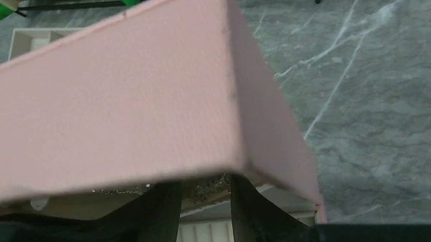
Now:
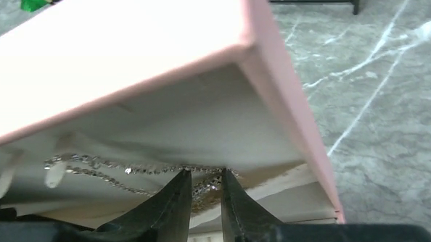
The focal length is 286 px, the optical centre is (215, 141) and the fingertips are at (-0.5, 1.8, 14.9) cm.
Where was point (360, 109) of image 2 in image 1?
[329, 93]
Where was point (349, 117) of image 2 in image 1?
[320, 101]
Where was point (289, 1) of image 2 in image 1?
out of view
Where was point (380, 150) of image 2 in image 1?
[351, 130]
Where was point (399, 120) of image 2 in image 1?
[366, 101]
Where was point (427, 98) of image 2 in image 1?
[389, 77]
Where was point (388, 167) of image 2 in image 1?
[359, 145]
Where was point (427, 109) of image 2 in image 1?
[390, 88]
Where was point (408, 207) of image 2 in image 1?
[381, 182]
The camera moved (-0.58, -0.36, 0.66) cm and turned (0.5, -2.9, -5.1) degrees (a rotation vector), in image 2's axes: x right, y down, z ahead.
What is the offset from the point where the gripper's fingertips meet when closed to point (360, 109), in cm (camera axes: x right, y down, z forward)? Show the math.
Same point in image 1: (329, 93)
Lens distortion: small
With the camera's turn undone = (329, 93) rotated by (-0.5, 2.9, 5.1) degrees = (350, 106)
Disparity in x = 350 − 360 = -10 px
Pixels from centre = 350 − 215 = 135 px
Depth = (focal length × move right − pixels from centre × move ahead) ÷ disparity = (286 × (-0.58) − 135 × 0.66) ÷ (-10) = (-165.88 − 89.1) ÷ (-10) = -254.98 ÷ (-10) = 25.5 cm
Right of the camera = (x − centre x) × depth ÷ focal length = (360 − 215) × 25.5 ÷ 286 = 12.9 cm
Down from the camera = (y − centre y) × depth ÷ focal length = (109 − 141) × 25.5 ÷ 286 = -2.9 cm
Offset = (right, down, depth) − fingertips = (12.9, -2.9, 25.5) − (-0.5, 1.8, 14.9) = (13.4, -4.7, 10.6) cm
Between the fingers? no
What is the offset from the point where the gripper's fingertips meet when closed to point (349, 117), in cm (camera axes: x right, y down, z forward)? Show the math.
Same point in image 1: (320, 101)
Lens distortion: small
With the camera's turn undone = (320, 101) rotated by (-0.5, 2.9, 5.1) degrees = (340, 113)
Disparity in x = 340 − 349 = -9 px, too small to triangulate
Estimated depth ≈ 25.3 cm
Right of the camera = (x − centre x) × depth ÷ focal length = (349 − 215) × 25.3 ÷ 286 = 11.9 cm
Down from the camera = (y − centre y) × depth ÷ focal length = (117 − 141) × 25.3 ÷ 286 = -2.1 cm
Offset = (right, down, depth) − fingertips = (11.9, -2.1, 25.3) − (-0.5, 1.8, 14.9) = (12.4, -3.9, 10.4) cm
Between the fingers? no
